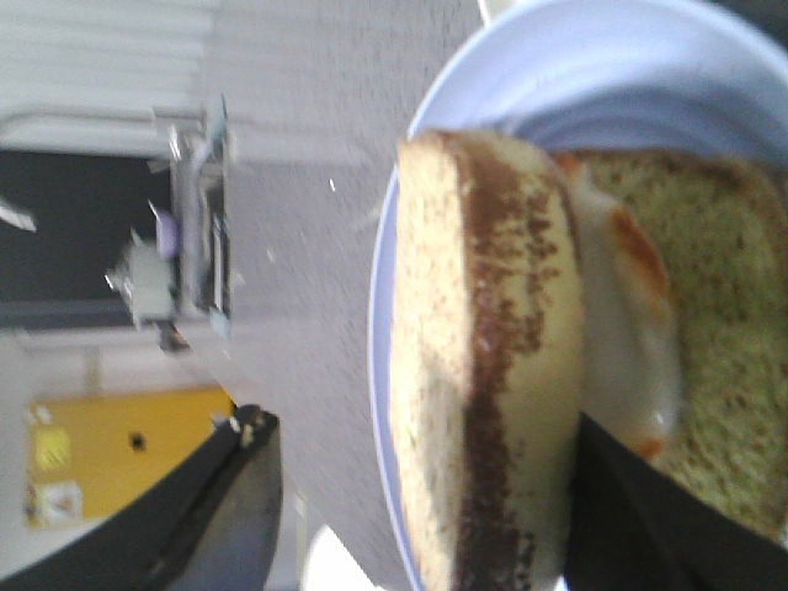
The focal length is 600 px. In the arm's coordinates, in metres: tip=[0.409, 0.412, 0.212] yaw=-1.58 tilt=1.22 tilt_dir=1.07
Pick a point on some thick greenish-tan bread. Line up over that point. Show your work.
Thick greenish-tan bread: pixel (712, 214)
Going straight down, the gripper lands at: (427, 445)
Offset right in the image ≈ 0.020 m
Offset up in the image ≈ 0.044 m
Image right, in the arm's axes = (cos(yaw), sin(yaw)) = (cos(-1.58), sin(-1.58)) = (-0.009, -1.000)
Image up, in the arm's axes = (-sin(yaw), cos(yaw)) = (1.000, -0.009)
Move = offset right × image right + offset up × image up = 0.020 × (-0.009, -1.000) + 0.044 × (1.000, -0.009) = (0.044, -0.020) m
New position = tip + move = (0.409, 0.412) + (0.044, -0.020) = (0.453, 0.392) m
Length of the move = √(0.044² + (-0.020)²) = 0.048 m
Lined up before the move (within 0.02 m)? 0.048 ≥ 0.02, so no
